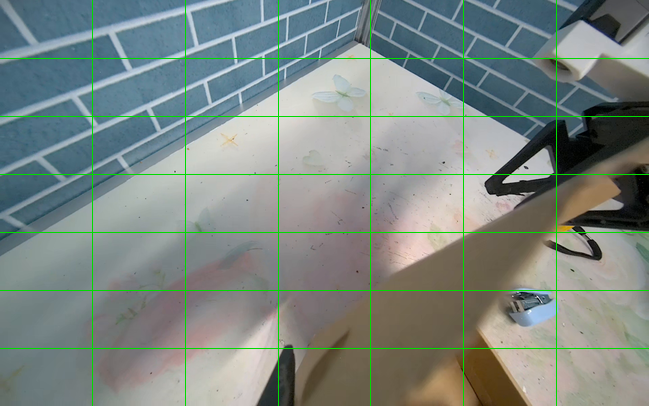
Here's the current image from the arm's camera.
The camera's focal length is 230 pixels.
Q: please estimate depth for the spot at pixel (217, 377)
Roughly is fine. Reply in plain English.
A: In camera coordinates, the spot at pixel (217, 377) has a depth of 22 centimeters.
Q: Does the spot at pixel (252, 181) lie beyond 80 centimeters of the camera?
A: No.
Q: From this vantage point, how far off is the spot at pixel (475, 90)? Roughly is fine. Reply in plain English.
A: In camera coordinates, the spot at pixel (475, 90) has a depth of 56 centimeters.
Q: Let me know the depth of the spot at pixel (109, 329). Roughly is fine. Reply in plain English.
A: The spot at pixel (109, 329) sits 22 centimeters from the camera.
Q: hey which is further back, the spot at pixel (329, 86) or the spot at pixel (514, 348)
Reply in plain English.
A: Depth comparison of the spot at pixel (329, 86) and the spot at pixel (514, 348): the farther is the spot at pixel (329, 86).
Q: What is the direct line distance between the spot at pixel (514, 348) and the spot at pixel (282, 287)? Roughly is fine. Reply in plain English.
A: The distance from the spot at pixel (514, 348) to the spot at pixel (282, 287) is 29 centimeters.
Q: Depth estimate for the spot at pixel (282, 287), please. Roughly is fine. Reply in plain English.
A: The distance from the camera to the spot at pixel (282, 287) is 27 centimeters.
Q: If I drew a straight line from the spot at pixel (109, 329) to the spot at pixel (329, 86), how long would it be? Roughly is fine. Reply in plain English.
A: The direct distance between the spot at pixel (109, 329) and the spot at pixel (329, 86) works out to 50 centimeters.
